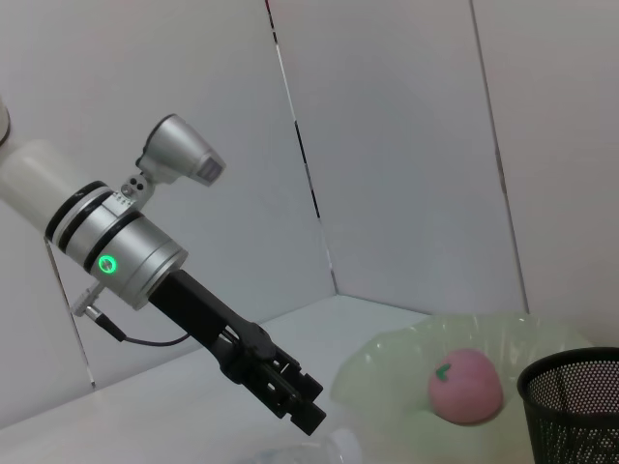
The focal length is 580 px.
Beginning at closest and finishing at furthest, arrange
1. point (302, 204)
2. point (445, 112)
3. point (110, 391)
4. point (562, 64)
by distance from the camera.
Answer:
point (562, 64), point (445, 112), point (110, 391), point (302, 204)

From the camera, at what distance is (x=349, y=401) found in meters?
0.50

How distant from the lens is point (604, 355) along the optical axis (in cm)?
36.0

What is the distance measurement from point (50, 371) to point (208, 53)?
488 mm

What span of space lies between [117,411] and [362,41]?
0.54 m

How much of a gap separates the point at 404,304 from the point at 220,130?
1.210ft

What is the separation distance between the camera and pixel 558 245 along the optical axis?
1.883ft

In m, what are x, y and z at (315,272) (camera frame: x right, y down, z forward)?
(0.000, 0.063, 0.951)

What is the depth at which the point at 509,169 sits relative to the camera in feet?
1.95

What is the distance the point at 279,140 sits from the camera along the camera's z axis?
0.91m

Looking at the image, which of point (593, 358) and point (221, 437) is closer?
point (593, 358)

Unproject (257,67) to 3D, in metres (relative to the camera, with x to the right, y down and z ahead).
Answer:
(-0.087, -0.249, 0.880)

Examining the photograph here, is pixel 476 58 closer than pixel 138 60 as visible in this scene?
Yes

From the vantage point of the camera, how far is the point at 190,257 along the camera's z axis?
858 millimetres

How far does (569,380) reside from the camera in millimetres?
366

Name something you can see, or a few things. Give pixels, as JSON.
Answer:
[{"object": "holder", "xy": [574, 406]}]

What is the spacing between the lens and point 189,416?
0.66 metres

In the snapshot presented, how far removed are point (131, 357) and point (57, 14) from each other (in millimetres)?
466
